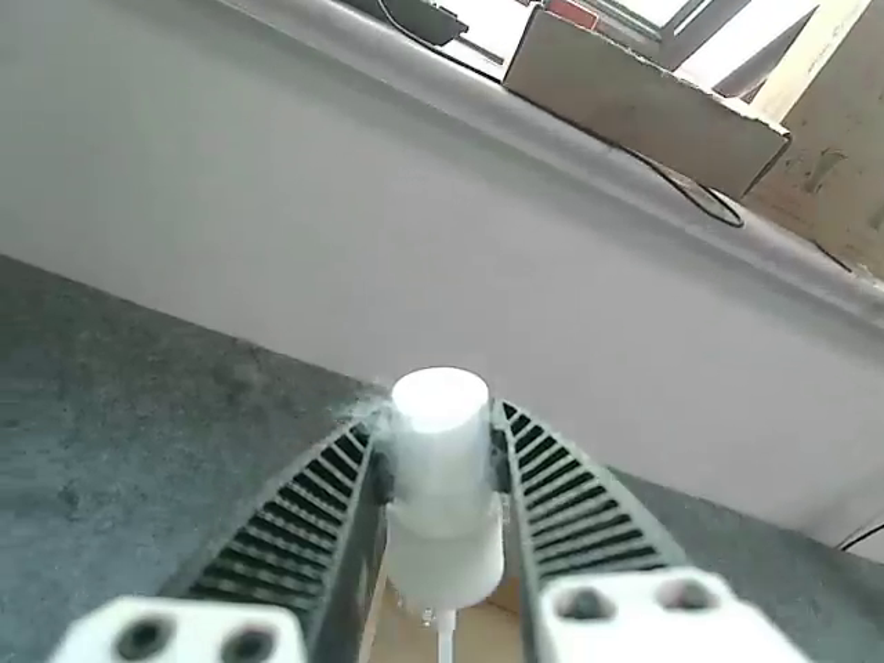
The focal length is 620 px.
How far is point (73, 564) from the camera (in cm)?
31.3
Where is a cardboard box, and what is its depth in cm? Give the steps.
Pixel: (569, 69)
Edges: (520, 47), (768, 168)
Size in pixels = √((768 - 520)² + (168 - 47)²) = 276 px
True size ≈ 22.2 cm
Depth = focal length × true size / size in pixels = 620 × 22.2 / 276 = 49.9 cm
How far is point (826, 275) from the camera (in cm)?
55.2
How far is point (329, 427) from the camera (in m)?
0.49
